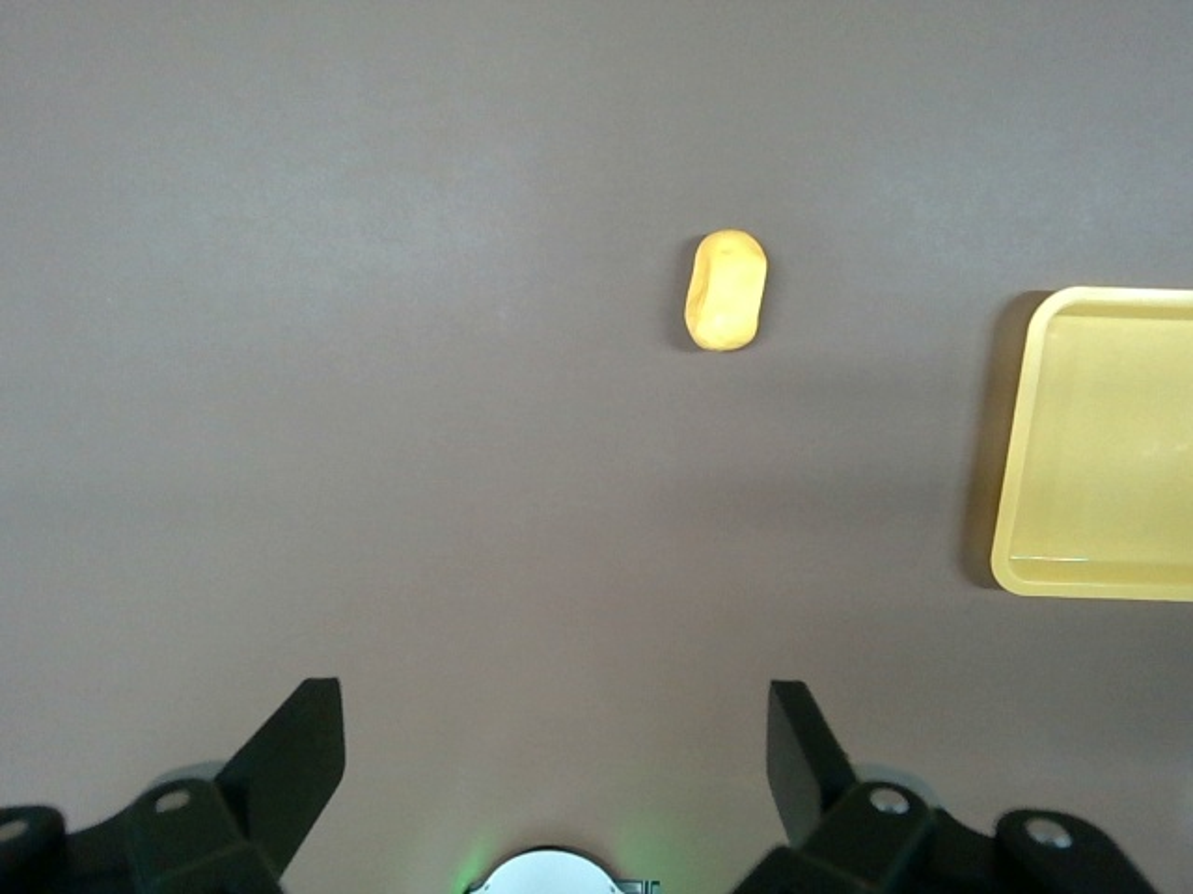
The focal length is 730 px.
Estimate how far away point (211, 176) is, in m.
0.569
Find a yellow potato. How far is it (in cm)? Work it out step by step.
Location: (722, 308)
Edges: (716, 348), (735, 231)
Size in the image = sqrt((735 - 716)**2 + (348 - 231)**2) = 119 px
Actual size ~ 8.8 cm
Depth = focal length * actual size / size in the image = 730 * 8.8 / 119 = 54.0 cm
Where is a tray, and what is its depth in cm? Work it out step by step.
Location: (1095, 507)
Edges: (1092, 287), (1092, 596)
Size in the image = 596 - 287 = 309 px
Actual size ~ 26.0 cm
Depth = focal length * actual size / size in the image = 730 * 26.0 / 309 = 61.4 cm
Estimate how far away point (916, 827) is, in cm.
10.0
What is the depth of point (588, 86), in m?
0.548
